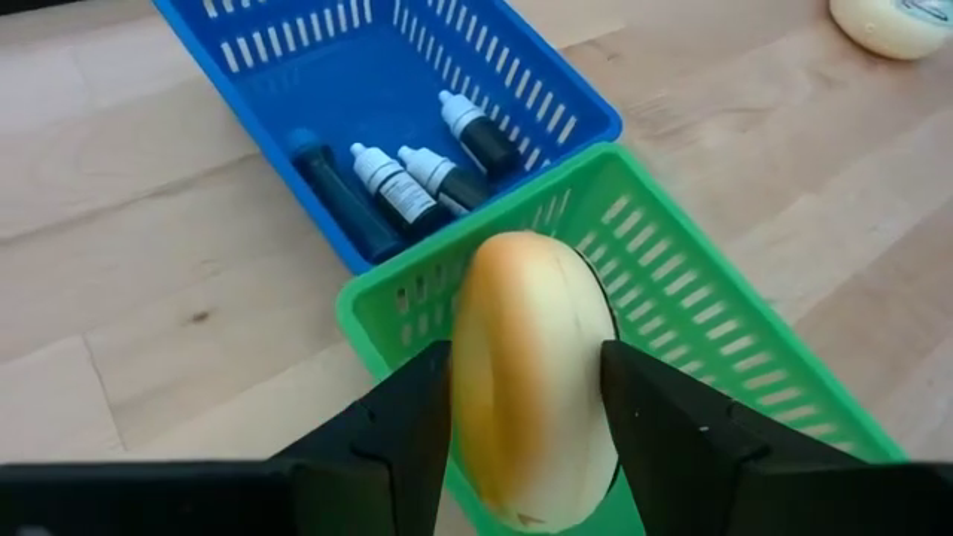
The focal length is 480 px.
> To bring the blue basket near (338, 67) to the green basket near (696, 319), should the robot move it toward the left or the right side of the image?
Right.
> So if the tan donut near (533, 326) were to go to where the blue basket near (338, 67) is, what's that move in the camera's left/right, up/down and forward/back?
Left: 81 mm, then up: 112 mm, then forward: 127 mm.
> The blue basket near (338, 67) is where the green basket near (696, 319) needs to go. Does it have to move closer to the camera or farther from the camera?
Farther.
> Going by the picture alone, is the green basket near (696, 319) up or down from the blue basket near (338, 67)? One word.
Down.
